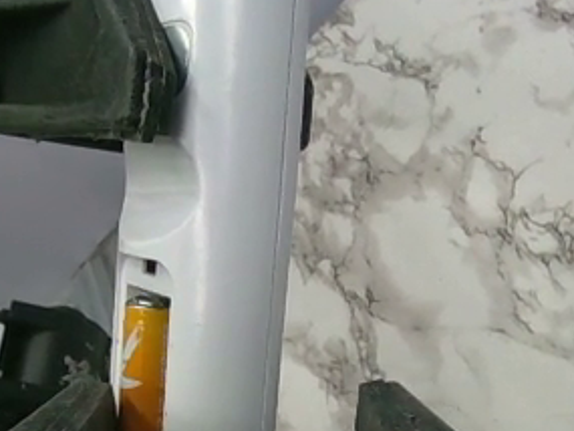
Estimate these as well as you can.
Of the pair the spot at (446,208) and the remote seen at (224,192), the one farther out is the spot at (446,208).
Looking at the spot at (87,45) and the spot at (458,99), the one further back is the spot at (458,99).
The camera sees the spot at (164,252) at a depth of 13.5 centimeters.
